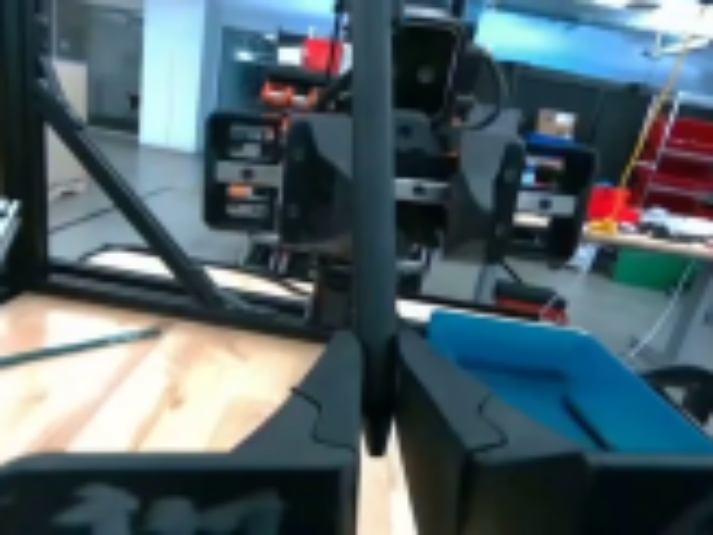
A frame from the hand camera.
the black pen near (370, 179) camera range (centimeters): 11.0
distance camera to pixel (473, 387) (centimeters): 7.7
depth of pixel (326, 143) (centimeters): 20.6
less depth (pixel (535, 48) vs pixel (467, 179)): pixel (467, 179)
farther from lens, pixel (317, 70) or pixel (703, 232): pixel (703, 232)
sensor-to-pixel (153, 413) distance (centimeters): 37.9
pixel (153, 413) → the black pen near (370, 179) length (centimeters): 34.6
